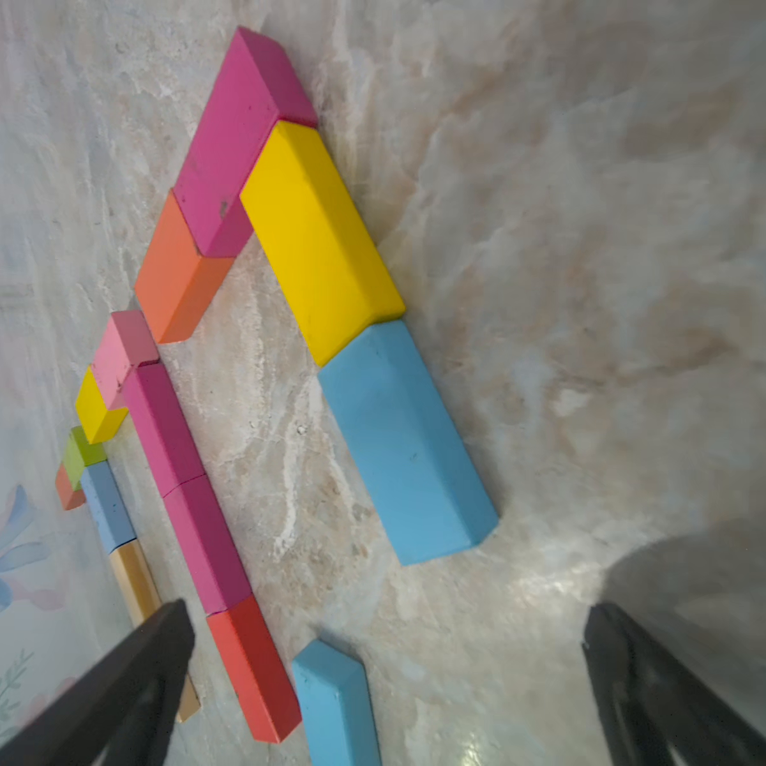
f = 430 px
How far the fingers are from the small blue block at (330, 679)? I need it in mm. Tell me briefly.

Distance is 88 mm.

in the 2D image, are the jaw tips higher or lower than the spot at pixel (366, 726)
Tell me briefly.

In the 2D image, the jaw tips appear higher than the spot at pixel (366, 726).

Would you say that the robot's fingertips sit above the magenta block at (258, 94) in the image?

No.

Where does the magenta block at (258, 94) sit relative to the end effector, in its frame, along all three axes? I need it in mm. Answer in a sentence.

Travel 40 mm to the left, 102 mm up and 79 mm forward.

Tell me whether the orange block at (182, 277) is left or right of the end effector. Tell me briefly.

The orange block at (182, 277)? left.

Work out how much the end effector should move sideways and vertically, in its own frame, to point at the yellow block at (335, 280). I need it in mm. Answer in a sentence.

The gripper should go 18 mm to the left and 59 mm up.

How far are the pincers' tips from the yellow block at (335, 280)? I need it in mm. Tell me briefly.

The fingertips are 81 mm from the yellow block at (335, 280).

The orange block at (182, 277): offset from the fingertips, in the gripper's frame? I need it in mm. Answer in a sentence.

It's 86 mm to the left, 47 mm up and 105 mm forward in the gripper's frame.

